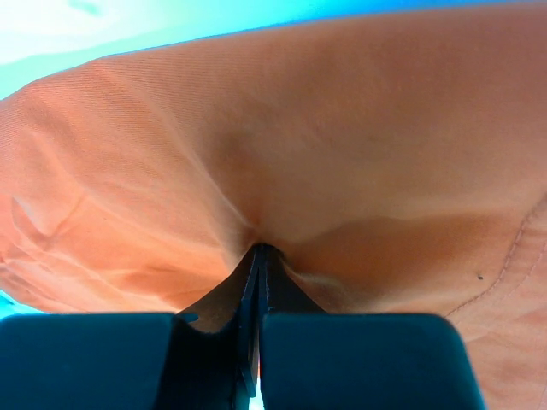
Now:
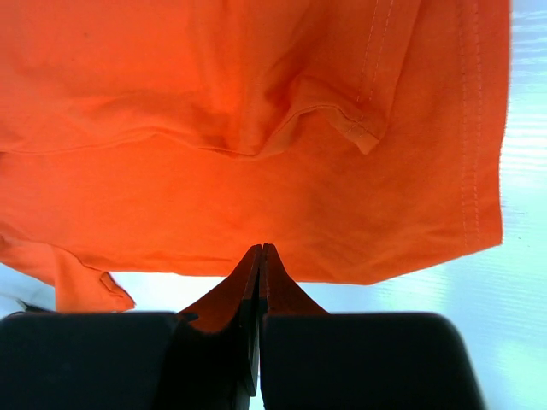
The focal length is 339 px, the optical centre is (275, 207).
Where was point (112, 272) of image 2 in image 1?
hidden
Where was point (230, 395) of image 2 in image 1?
on the gripper
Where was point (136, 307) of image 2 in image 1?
hidden
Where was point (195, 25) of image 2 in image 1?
[217, 201]
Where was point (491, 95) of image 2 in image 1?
out of view
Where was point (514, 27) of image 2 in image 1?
out of view
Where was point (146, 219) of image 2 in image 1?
hidden
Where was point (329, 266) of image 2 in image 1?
hidden
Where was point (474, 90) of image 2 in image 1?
out of view
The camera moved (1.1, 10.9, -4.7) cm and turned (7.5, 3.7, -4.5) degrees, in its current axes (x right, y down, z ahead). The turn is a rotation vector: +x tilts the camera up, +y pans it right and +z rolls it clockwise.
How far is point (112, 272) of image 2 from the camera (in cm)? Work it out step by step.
Match in image 1: hidden, so can't triangulate
Estimated depth ≈ 39.6 cm
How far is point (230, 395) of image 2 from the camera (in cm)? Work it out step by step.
Match in image 1: it moves with the camera, so can't triangulate
Estimated depth ≈ 6.2 cm
